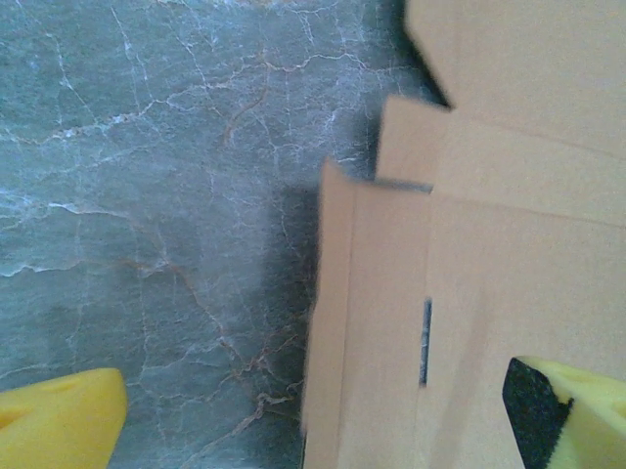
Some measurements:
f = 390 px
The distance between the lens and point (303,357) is 15.8 cm.
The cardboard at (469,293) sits 18.7 cm from the camera.
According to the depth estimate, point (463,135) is 19.0 cm from the camera.
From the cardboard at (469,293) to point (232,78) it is 14.5 cm.
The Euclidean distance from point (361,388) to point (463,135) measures 13.0 cm.
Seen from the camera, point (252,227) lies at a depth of 15.2 cm.
